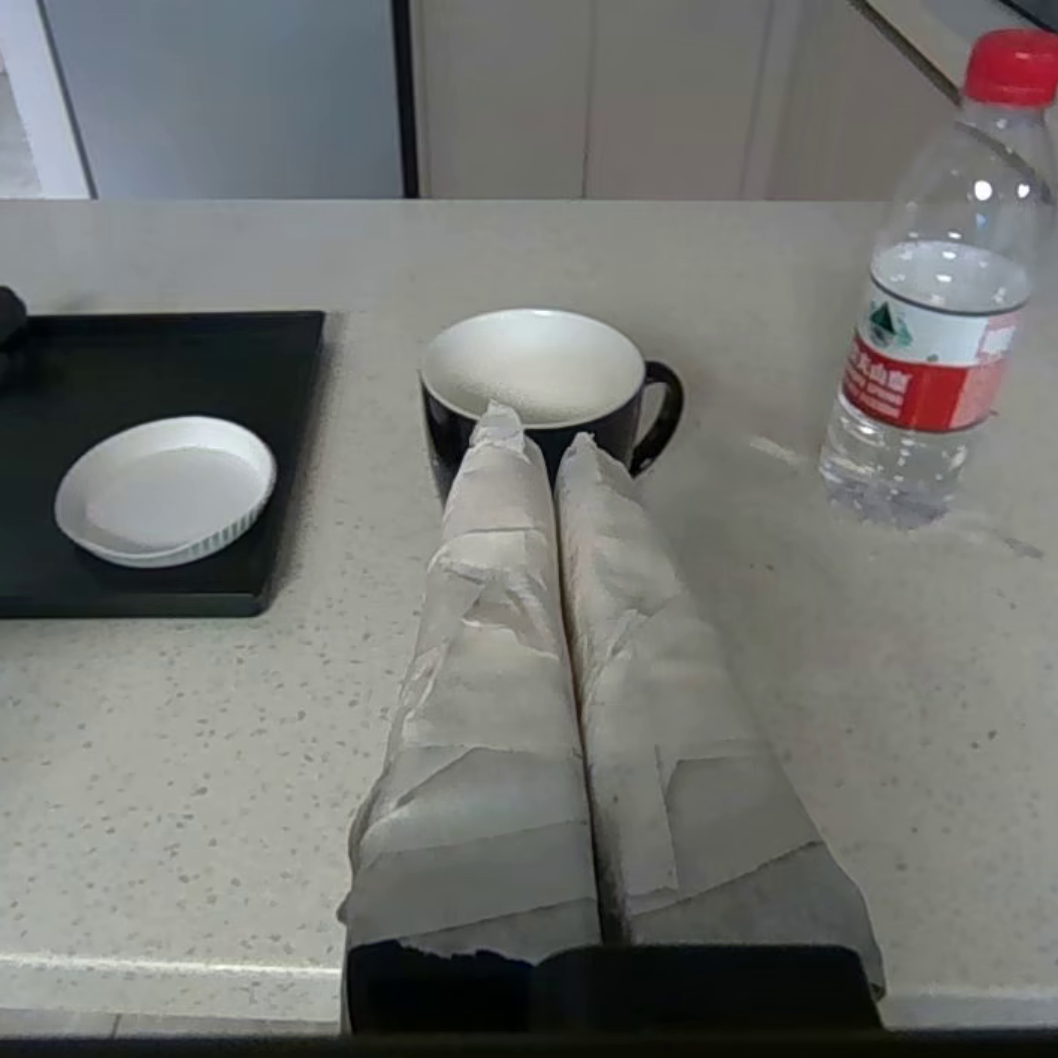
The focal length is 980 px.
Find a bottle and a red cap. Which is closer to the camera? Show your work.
Bottle: at (972, 218), depth: about 35.3 cm
Red cap: at (1018, 62), depth: about 32.0 cm
Depths: 32.0 < 35.3
Closer to the camera: red cap
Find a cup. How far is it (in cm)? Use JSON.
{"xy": [540, 360], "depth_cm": 42.0}
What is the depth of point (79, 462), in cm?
45.9
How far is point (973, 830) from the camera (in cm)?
34.0
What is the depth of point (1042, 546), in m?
0.437
